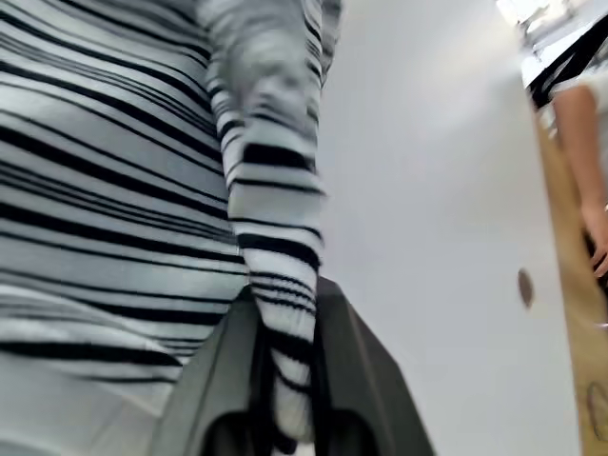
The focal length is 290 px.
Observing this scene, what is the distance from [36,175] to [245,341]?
0.276 feet

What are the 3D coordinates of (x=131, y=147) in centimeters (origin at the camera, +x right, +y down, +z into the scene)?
(-5.4, -2.5, 9.3)

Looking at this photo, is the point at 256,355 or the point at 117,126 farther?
the point at 117,126

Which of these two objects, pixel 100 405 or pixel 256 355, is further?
pixel 100 405

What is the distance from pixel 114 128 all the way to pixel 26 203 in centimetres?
3.4

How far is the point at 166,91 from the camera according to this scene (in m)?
0.104

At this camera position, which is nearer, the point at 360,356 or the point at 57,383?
the point at 360,356

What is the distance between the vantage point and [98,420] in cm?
8.3

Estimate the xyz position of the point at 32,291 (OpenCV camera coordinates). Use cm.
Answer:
(-8.1, 1.9, 8.3)

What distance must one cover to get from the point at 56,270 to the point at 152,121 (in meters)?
0.056

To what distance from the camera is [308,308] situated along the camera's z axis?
6.5 cm

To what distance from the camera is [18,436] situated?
7.3cm

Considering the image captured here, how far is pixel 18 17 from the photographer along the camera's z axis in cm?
10.1

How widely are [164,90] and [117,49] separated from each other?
0.023 m

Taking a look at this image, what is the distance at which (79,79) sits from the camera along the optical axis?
97 mm

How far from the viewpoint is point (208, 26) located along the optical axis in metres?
0.115

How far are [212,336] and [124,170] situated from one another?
6.1 cm

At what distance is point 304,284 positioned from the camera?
67 mm

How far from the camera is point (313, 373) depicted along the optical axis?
2.31 inches

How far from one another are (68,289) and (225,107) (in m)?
0.077

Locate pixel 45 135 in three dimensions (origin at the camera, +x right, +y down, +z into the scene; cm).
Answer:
(-8.1, -2.9, 9.1)
